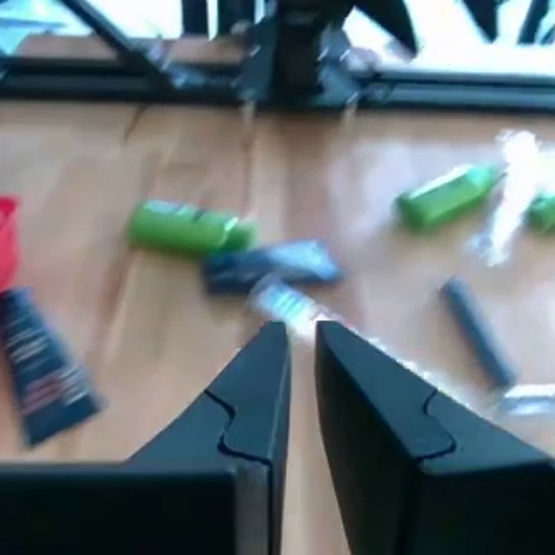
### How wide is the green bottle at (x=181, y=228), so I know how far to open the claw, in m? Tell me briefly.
The true width of the green bottle at (x=181, y=228) is 0.04 m.

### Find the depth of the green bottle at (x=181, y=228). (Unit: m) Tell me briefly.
The green bottle at (x=181, y=228) is at a depth of 0.43 m.

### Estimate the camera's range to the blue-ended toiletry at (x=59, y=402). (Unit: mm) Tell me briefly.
Relative to the camera, the blue-ended toiletry at (x=59, y=402) sits at a depth of 333 mm.

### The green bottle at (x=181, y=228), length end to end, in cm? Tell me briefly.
At its longest, the green bottle at (x=181, y=228) measures roughly 10 cm.

